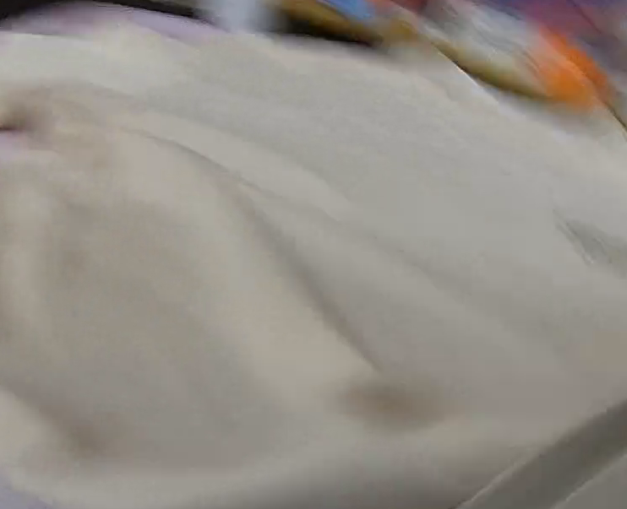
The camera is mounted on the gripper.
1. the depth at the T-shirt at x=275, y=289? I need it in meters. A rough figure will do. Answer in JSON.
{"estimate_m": 0.27}
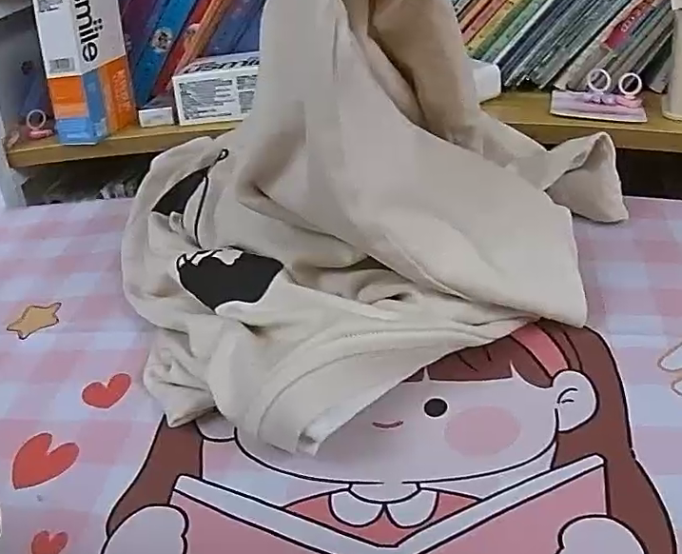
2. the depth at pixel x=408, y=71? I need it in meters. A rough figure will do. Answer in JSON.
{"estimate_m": 0.34}
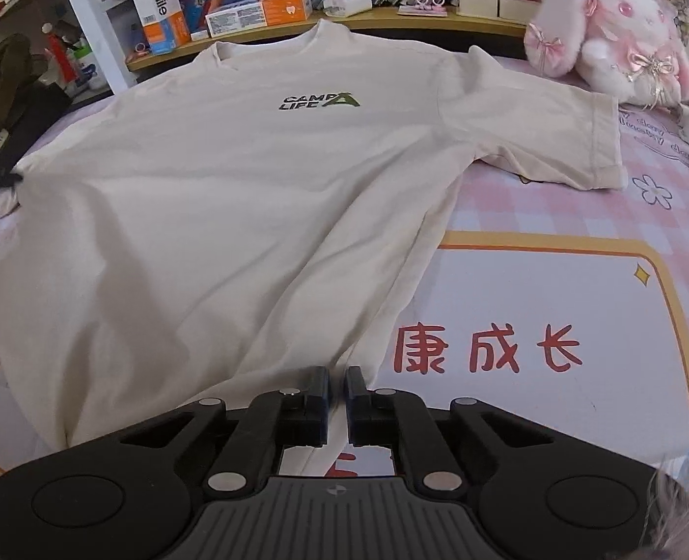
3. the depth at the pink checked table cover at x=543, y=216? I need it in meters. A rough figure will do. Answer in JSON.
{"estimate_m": 0.22}
